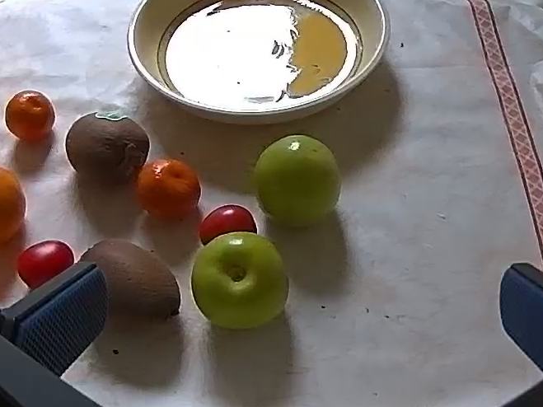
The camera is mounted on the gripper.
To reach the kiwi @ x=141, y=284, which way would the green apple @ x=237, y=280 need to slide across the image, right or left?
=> Left.
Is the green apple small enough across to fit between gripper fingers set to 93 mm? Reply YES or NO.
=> YES.
